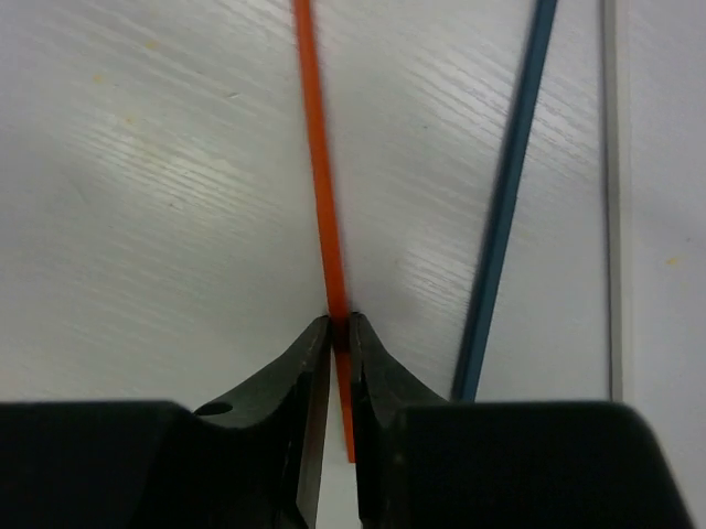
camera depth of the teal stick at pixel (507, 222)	13.3 centimetres
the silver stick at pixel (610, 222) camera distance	13.4 centimetres
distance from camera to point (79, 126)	12.4 centimetres
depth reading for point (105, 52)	11.6 centimetres
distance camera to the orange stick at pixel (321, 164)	12.7 centimetres
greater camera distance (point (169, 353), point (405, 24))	Point (169, 353)
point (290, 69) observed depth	11.7 centimetres
